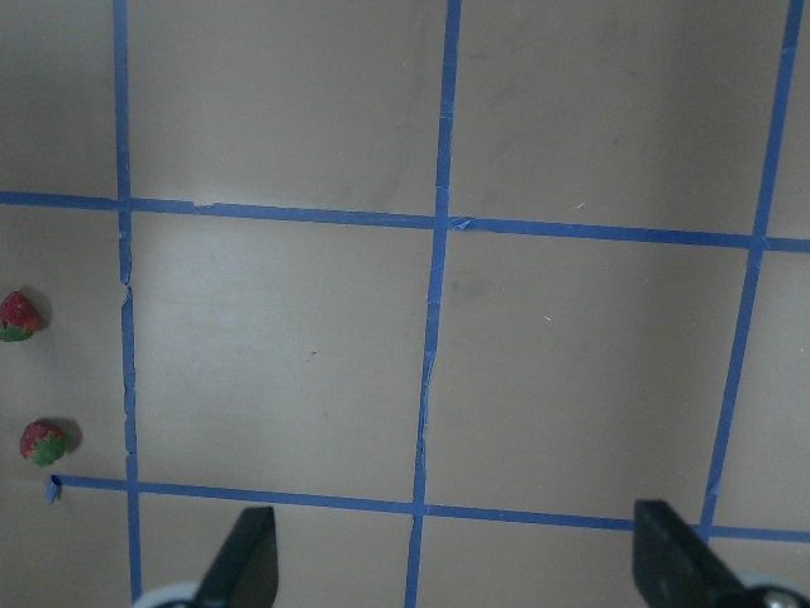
> Sideways adjustment for the strawberry located at x=20, y=322?
(A) left: 313 millimeters (B) right: 313 millimeters
(A) left: 313 millimeters
> What is the up/down distance the TCP must travel in the tool frame to align with the strawberry located at x=20, y=322? A rough figure will do.
Up: 14 millimeters
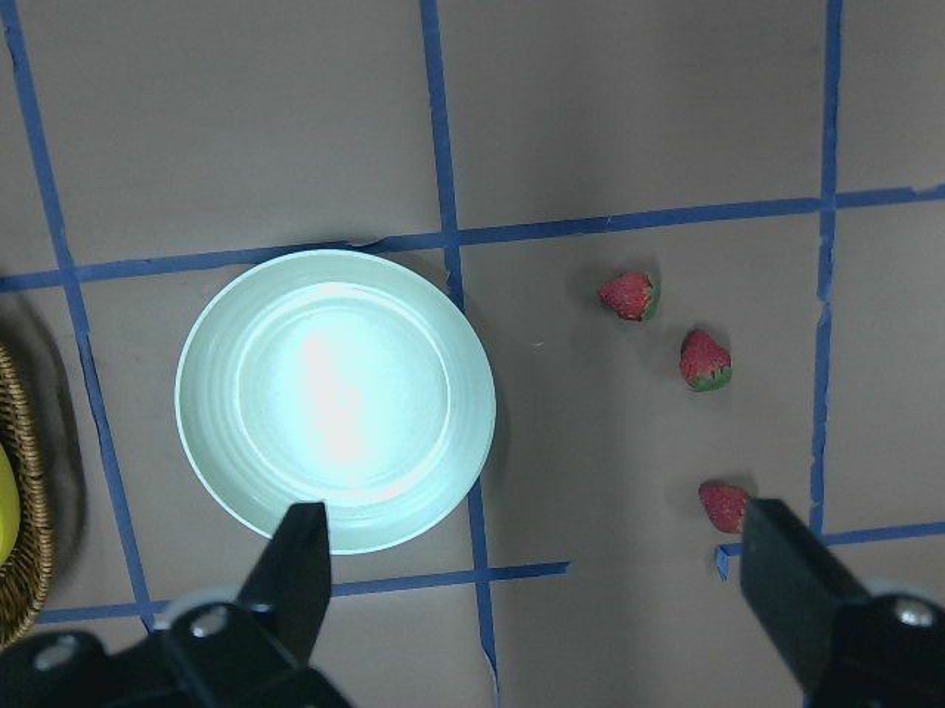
> Sideways adjustment for the strawberry located at x=631, y=295?
(A) right: 71 millimeters (B) left: 71 millimeters
(A) right: 71 millimeters
> What is the up/down distance the TCP must travel in the tool frame to align with the strawberry located at x=631, y=295? A rough figure will do.
Up: 18 millimeters
